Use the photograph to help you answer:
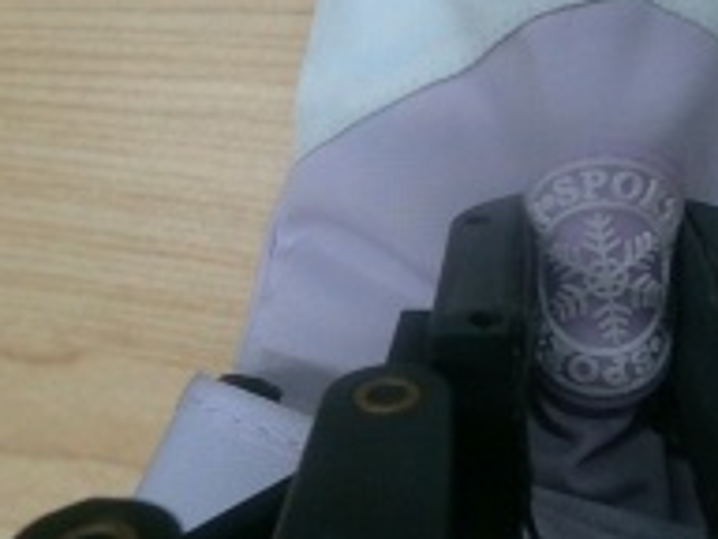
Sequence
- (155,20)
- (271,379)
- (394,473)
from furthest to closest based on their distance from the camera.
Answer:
(155,20) → (271,379) → (394,473)

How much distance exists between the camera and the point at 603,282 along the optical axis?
0.301ft

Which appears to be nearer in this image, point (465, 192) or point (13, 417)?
point (465, 192)

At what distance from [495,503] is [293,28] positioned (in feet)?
0.36

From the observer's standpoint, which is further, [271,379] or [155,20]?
[155,20]

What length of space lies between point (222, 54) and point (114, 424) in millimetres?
70

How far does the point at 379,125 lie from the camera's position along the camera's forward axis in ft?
0.39

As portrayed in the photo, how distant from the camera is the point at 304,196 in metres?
0.13

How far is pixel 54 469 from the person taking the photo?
5.77 inches

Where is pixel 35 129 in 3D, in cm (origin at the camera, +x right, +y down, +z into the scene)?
(-6.1, -2.7, 17.1)

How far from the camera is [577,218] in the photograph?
0.09 m

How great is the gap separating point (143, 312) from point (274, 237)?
0.03 m

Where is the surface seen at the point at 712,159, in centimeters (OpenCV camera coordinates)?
(4.7, -1.5, 10.2)

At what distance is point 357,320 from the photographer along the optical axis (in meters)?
0.12

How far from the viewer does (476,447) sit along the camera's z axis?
73 millimetres

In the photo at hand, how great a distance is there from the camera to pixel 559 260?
0.09 m

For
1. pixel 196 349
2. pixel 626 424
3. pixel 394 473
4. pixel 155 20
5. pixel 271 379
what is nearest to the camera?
pixel 394 473

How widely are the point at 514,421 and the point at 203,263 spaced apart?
8.8 cm

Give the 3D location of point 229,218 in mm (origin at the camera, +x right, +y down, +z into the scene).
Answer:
(-22, -9, 151)

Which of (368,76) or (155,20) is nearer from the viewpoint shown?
(368,76)

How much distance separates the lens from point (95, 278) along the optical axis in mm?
156

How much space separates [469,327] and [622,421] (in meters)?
0.03
